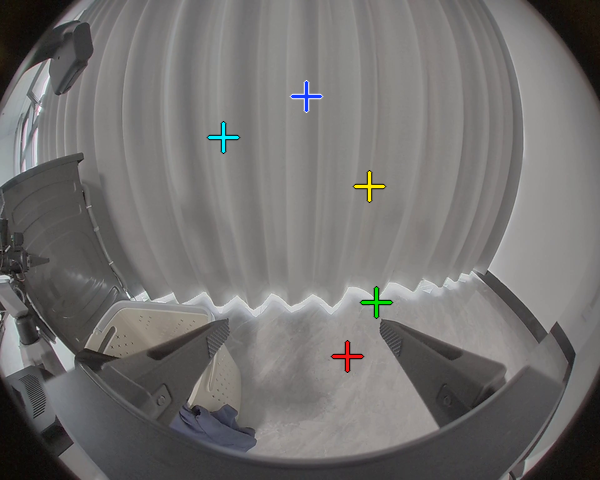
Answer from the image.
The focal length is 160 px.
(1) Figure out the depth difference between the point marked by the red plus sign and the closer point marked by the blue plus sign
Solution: 6.4 in
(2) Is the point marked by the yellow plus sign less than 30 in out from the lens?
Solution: Yes
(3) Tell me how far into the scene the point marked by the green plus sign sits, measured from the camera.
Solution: 30.6 in
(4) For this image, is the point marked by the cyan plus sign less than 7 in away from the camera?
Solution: No
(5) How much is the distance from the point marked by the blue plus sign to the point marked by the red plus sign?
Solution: 35.5 in
